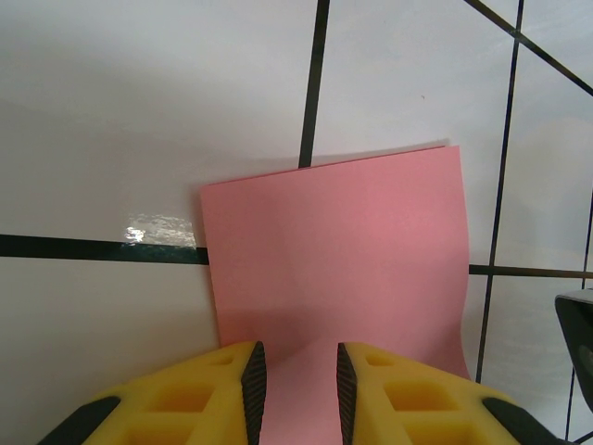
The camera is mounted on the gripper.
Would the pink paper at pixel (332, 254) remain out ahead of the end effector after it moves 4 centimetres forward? no
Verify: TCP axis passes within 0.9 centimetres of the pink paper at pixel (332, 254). no
